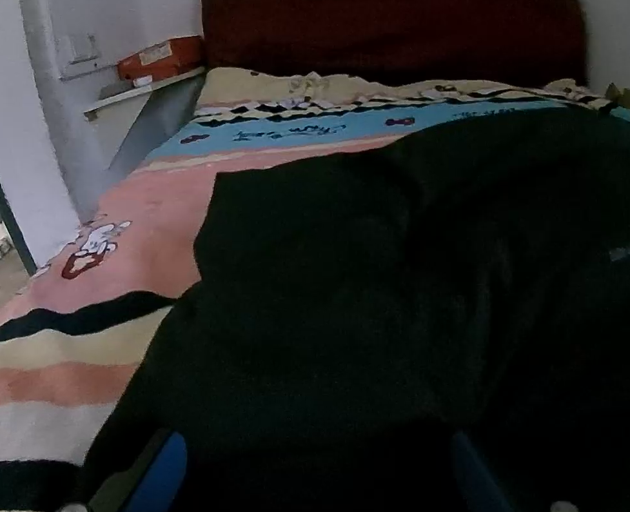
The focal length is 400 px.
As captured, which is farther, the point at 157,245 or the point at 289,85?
the point at 289,85

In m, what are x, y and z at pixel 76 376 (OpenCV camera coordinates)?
(-0.175, 0.081, 0.242)

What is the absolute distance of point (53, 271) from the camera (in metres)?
0.412

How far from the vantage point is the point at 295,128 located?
91.4 cm

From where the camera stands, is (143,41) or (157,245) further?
(143,41)

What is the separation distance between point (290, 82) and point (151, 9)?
27.56 inches

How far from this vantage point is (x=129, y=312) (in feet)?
0.981

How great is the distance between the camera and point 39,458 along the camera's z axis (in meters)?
0.179

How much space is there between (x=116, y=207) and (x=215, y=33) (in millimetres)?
975

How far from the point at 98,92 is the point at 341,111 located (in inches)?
30.24

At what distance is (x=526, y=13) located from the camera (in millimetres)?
1145

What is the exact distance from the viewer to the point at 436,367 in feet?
0.401

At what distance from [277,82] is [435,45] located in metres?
0.571

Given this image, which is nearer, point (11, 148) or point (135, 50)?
point (11, 148)

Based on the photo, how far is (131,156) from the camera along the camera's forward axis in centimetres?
120.2

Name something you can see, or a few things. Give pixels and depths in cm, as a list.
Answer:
- striped bedspread (52, 381): 23.9 cm

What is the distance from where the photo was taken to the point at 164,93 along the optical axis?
4.015 ft

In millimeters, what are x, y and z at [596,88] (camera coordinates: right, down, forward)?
(1112, -742, 1204)
